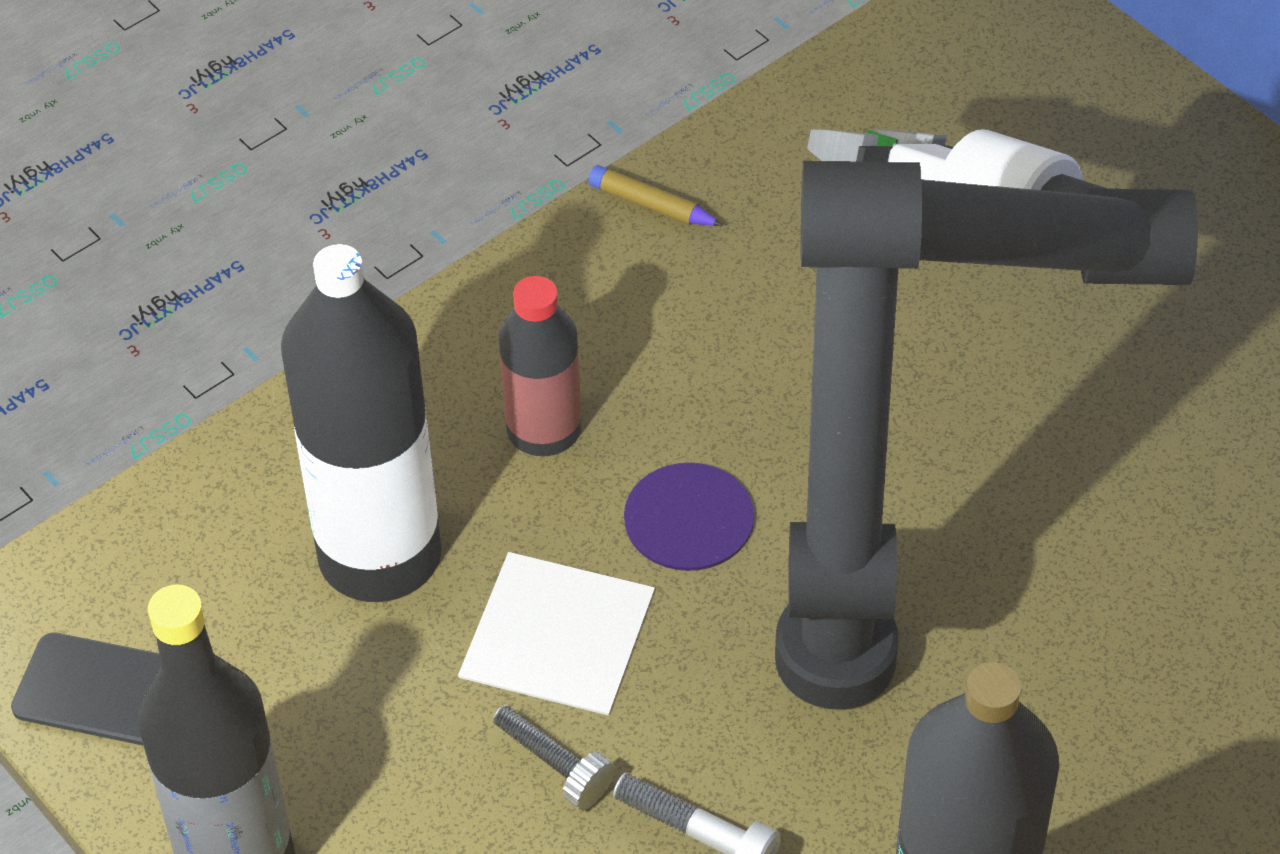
Prompt: Let me check the distance from the bottle at x=208, y=741 to the bolt at x=696, y=819. In m, please.
Response: Approximately 0.34 metres.

Prompt: depth from camera for the bolt at x=696, y=819
In m, please.
Response: Approximately 1.92 metres.

Prompt: the depth at the bottle at x=208, y=741, in m?
Response: Approximately 1.76 metres.

Prompt: Depth estimate for the point at x=261, y=373, please. In m, please.
Response: Approximately 2.97 metres.

